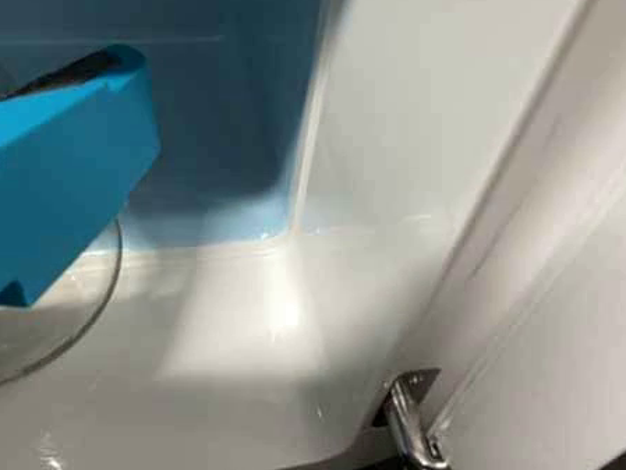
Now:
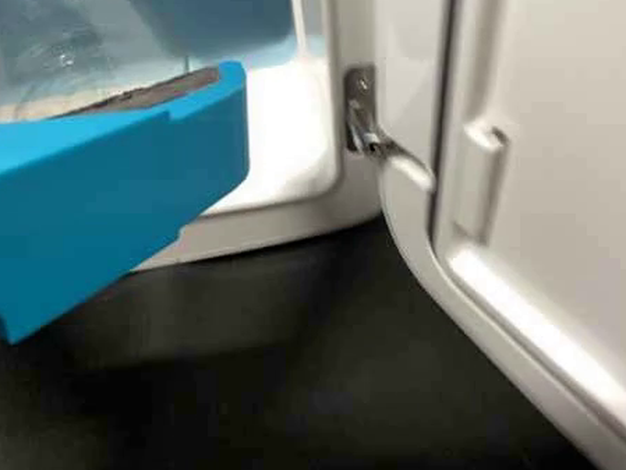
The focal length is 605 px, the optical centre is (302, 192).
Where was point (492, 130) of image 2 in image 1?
out of view
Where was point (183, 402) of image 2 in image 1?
out of view
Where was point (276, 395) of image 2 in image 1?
out of view
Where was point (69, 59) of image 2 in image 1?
out of view
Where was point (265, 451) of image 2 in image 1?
out of view
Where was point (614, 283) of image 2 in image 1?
out of view
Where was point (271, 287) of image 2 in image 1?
out of view
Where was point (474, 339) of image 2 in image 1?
out of view
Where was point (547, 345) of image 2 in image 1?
out of view
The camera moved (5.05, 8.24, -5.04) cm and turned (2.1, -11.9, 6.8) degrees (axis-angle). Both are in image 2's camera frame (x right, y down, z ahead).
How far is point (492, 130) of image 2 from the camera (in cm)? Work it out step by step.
In image 1: out of view, so can't triangulate
Depth ≈ 15.2 cm
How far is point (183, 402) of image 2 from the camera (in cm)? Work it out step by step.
In image 1: out of view, so can't triangulate
Depth ≈ 20.5 cm
